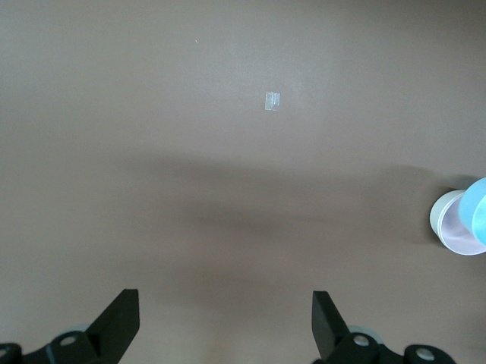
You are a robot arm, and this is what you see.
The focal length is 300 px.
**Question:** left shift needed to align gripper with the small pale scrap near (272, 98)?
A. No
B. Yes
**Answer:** A. No

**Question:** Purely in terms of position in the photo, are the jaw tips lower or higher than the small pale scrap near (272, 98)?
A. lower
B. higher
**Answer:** A. lower

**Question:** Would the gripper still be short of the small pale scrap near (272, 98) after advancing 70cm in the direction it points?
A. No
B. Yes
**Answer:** A. No

